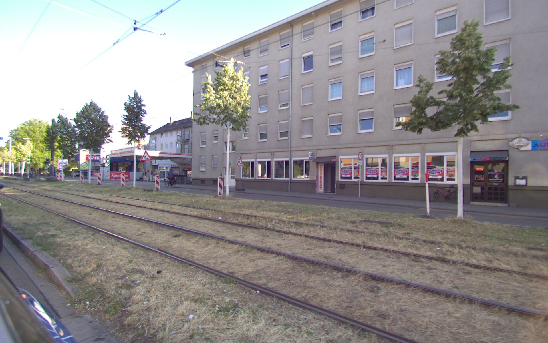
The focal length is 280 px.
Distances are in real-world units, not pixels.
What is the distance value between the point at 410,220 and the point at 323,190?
14914 mm

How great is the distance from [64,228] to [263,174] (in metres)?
25.5

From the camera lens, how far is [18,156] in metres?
51.9

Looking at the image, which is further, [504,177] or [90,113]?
[90,113]

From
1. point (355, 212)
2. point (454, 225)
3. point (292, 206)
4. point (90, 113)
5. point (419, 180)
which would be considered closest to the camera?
point (454, 225)

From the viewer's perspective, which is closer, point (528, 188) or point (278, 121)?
point (528, 188)

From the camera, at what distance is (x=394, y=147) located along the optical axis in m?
19.4

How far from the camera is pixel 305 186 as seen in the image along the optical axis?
23.9 m

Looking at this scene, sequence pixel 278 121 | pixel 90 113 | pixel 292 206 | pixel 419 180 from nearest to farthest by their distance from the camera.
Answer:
pixel 292 206 → pixel 419 180 → pixel 278 121 → pixel 90 113

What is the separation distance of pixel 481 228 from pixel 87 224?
33.0 ft

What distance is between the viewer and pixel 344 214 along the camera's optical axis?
366 inches

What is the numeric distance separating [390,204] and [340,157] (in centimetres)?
690

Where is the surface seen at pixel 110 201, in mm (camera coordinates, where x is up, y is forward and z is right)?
(-1435, 13562, -7572)

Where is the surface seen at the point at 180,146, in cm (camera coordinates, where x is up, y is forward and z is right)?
(523, 6440, -2025)

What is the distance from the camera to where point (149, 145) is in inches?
2962

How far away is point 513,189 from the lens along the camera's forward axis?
15.4 meters

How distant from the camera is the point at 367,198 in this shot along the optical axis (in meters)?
18.4

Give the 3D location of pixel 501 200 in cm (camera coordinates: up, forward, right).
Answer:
(-162, 1574, 1280)

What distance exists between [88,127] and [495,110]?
30856 millimetres

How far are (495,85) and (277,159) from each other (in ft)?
61.9

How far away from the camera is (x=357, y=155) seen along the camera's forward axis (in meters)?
21.1

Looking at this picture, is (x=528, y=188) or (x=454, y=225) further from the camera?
(x=528, y=188)

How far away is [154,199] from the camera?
14.9m
